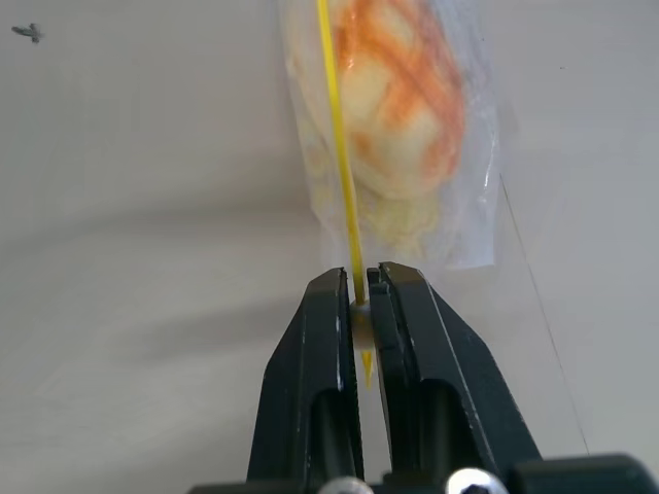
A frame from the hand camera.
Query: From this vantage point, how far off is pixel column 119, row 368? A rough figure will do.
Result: It's about 132 millimetres away.
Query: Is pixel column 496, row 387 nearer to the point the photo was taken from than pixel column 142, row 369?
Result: Yes.
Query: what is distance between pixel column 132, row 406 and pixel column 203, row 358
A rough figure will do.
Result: About 26 millimetres.
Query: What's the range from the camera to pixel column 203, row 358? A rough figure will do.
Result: 140 millimetres.
